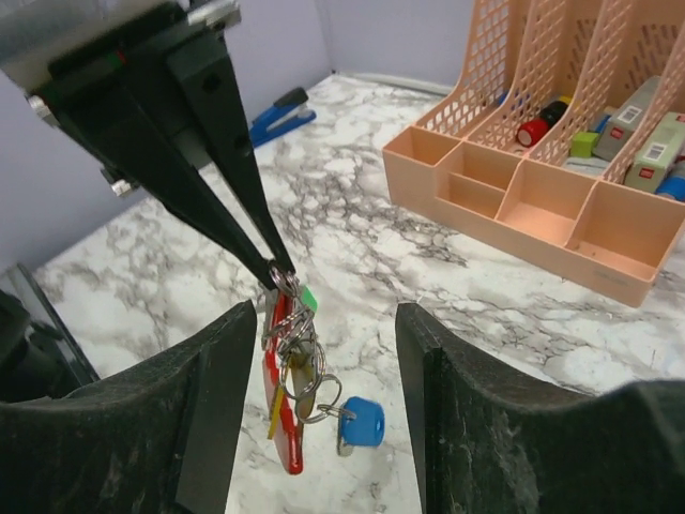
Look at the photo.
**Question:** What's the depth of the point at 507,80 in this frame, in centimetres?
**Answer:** 68.9 centimetres

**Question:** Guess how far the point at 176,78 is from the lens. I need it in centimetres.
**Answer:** 14.6 centimetres

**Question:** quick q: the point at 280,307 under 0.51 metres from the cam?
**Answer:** Yes

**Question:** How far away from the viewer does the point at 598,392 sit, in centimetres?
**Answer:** 37.0 centimetres

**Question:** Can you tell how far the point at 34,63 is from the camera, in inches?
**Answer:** 5.0 inches

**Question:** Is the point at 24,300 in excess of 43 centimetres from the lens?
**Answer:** Yes

